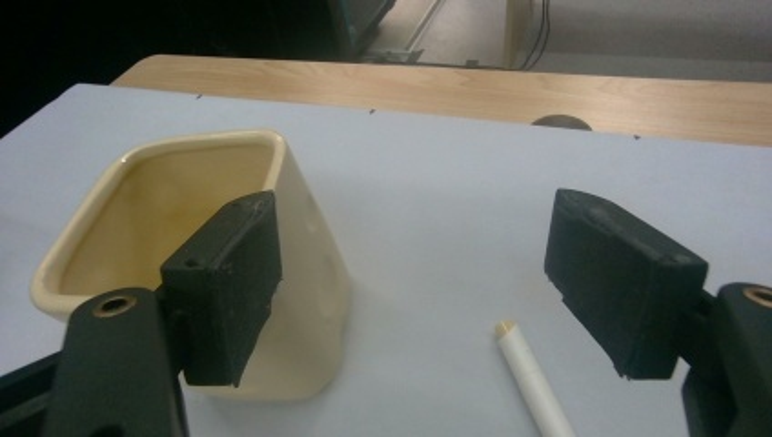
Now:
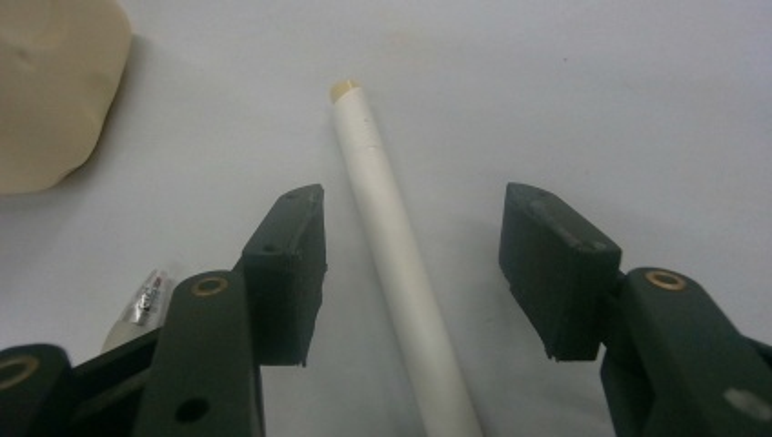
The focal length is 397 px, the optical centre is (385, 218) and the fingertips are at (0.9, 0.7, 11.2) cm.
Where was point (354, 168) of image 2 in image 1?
[526, 389]
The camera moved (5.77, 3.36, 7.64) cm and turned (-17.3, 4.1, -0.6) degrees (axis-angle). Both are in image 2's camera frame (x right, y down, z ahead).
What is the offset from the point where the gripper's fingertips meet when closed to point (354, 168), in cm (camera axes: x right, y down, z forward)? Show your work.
Same point in image 1: (526, 389)
Lens distortion: small
Without the rotation = (526, 389) rotated by (17.3, -4.1, 0.6) degrees = (484, 259)
Shift in x = 484 - 354 = 130 px
Pixels from centre = 484 - 385 = 99 px
Depth = (focal length * move right - pixels from centre * move ahead) / shift = (397 * 5.77 - 99 * 7.64) / 130 = (2290.69 - 756.36) / 130 = 1534.33 / 130 = 11.8 cm
Right of the camera = (x - centre x) * depth / focal length = (354 - 385) * 11.8 / 397 = -0.9 cm
Down from the camera = (y - centre y) * depth / focal length = (168 - 218) * 11.8 / 397 = -1.5 cm
From the fingertips = (right, down, depth) - fingertips = (-0.9, -1.5, 11.8) - (0.9, 0.7, 11.2) = (-1.8, -2.2, 0.6) cm
Would the fingertips close on that exact spot? no
